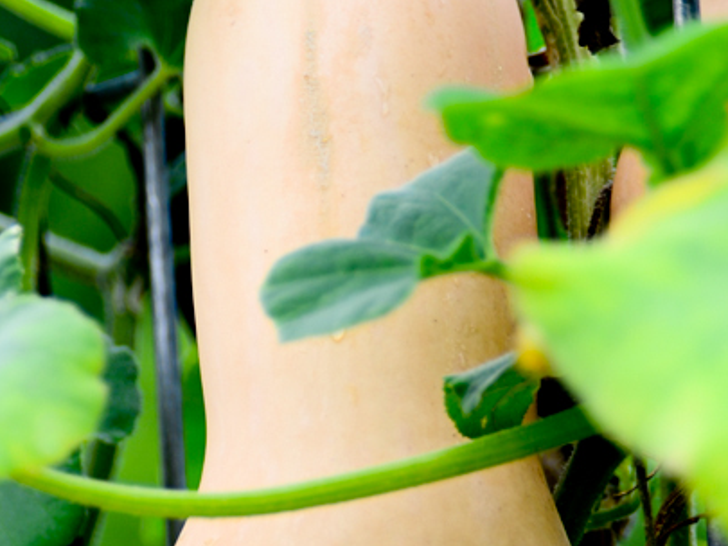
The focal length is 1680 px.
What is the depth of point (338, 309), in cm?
33.6
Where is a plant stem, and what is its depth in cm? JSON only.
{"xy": [317, 489], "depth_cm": 35.7}
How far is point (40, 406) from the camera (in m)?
0.300
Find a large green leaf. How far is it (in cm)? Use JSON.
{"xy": [387, 252], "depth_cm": 34.4}
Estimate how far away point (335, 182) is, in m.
0.456
